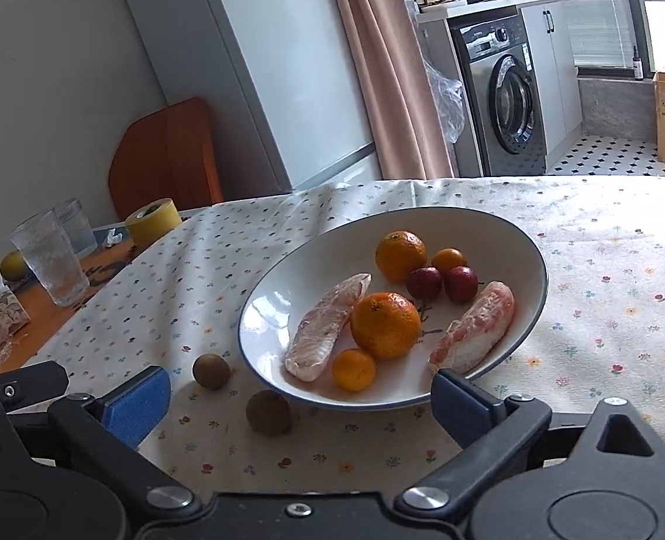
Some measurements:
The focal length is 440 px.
The depth of the fridge at pixel column 250, row 34 is 92.2 cm.
By my estimate, the white plate at pixel column 513, row 243 is 28.3 cm from the camera.
The spot at column 54, row 20 sits deeper in the scene than the spot at column 413, row 440, by 78.2 cm.
Looking at the spot at column 27, row 67 and the spot at column 112, row 508, the camera sits closer to the spot at column 112, row 508.
For the spot at column 104, row 142 versus the spot at column 486, row 445, closer to the camera is the spot at column 486, row 445.
